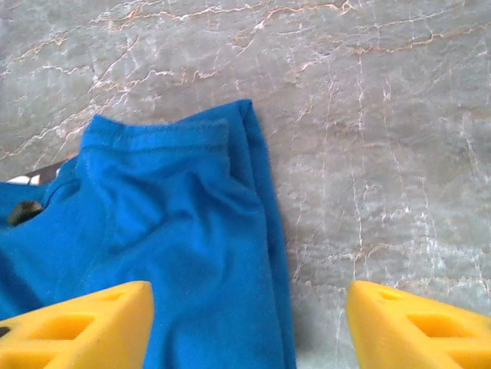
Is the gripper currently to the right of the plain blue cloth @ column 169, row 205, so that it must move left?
Yes.

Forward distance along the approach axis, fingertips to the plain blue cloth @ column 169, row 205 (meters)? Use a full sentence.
The approach depth from the fingertips to the plain blue cloth @ column 169, row 205 is about 0.054 m.

